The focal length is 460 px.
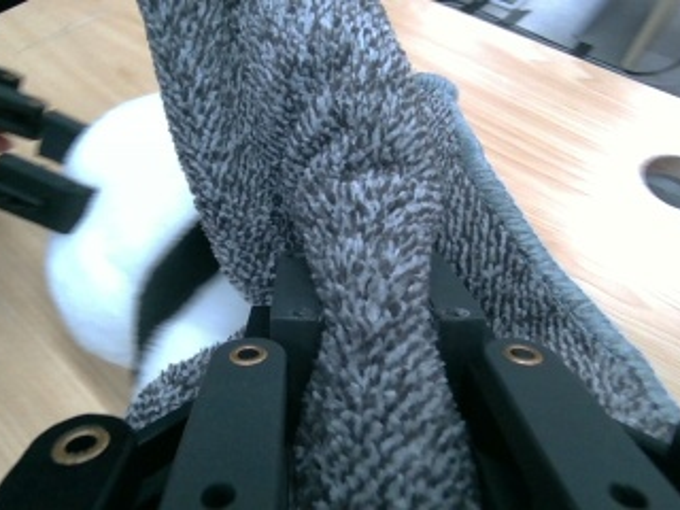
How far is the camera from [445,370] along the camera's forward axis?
0.249 ft

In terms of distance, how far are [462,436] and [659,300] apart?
0.250 metres

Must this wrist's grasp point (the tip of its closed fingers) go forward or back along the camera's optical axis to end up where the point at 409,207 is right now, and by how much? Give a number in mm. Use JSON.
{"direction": "back", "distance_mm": 33}

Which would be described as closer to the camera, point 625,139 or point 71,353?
point 71,353

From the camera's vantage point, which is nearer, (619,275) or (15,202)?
(15,202)

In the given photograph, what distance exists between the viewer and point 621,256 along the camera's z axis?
277mm

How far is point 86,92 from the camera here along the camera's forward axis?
35.4 centimetres

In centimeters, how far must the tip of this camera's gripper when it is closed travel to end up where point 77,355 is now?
19.4

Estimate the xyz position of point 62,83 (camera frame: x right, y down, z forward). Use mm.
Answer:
(-224, -138, 360)

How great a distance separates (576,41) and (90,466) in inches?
70.26

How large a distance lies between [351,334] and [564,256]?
0.793 feet

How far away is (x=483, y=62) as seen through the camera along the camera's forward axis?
0.378 meters

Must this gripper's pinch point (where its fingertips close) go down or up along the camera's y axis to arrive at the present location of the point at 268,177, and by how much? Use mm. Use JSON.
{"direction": "up", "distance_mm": 22}

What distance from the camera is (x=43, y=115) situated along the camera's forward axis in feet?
0.755

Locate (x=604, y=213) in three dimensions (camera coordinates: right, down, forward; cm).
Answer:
(16.4, -2.6, 29.4)

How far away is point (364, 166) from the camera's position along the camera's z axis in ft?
0.262

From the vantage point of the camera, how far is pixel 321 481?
6.4 centimetres

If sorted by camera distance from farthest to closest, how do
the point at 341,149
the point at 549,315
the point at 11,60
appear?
1. the point at 11,60
2. the point at 549,315
3. the point at 341,149

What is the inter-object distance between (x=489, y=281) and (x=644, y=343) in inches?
7.50

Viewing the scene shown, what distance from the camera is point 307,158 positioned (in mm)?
82

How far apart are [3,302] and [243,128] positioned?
0.803ft

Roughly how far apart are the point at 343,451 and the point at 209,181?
0.186 ft

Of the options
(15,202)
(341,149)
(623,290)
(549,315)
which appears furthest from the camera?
(623,290)

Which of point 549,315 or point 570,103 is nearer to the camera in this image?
point 549,315

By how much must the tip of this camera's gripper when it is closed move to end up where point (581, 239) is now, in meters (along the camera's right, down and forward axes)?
(0.141, -0.016, 0.170)

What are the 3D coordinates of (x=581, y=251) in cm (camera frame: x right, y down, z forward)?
(14.2, -0.2, 27.8)

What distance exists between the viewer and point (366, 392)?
68 mm
